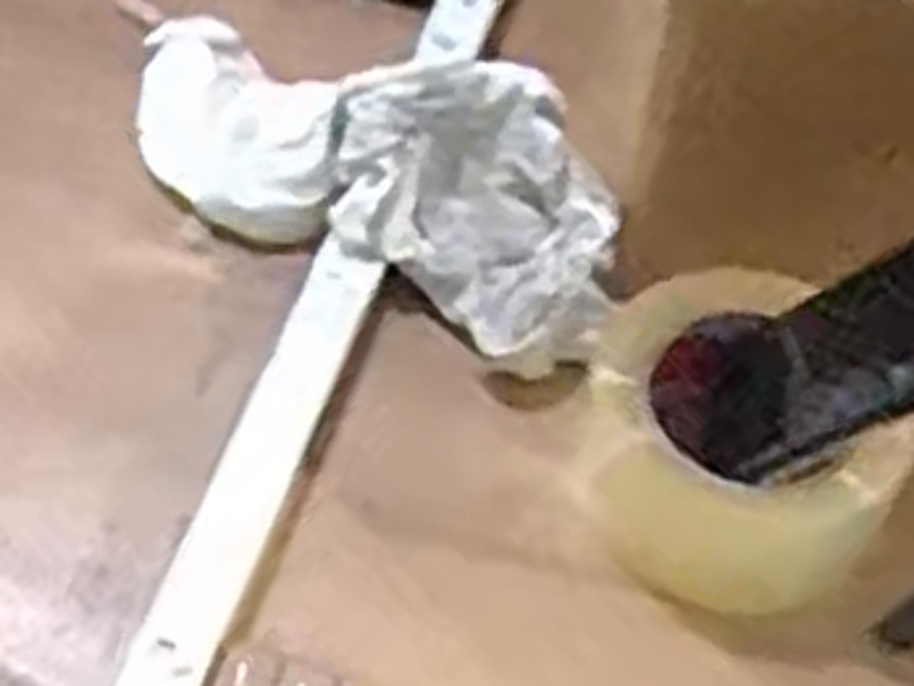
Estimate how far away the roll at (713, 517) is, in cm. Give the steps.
Edges: (746, 270), (746, 621)
True span: about 12.7 cm
Apparent span = 621 - 270 = 351 px
Focal length: about 1820 px
Depth = focal length * true span / apparent span = 1820 * 12.7 / 351 = 65.9 cm
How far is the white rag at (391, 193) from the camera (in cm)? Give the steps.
Edges: (137, 153), (621, 223)
True span: about 20.0 cm
Apparent span = sqrt((621 - 137)^2 + (223 - 153)^2) = 489 px
Depth = focal length * true span / apparent span = 1820 * 20.0 / 489 = 74.4 cm
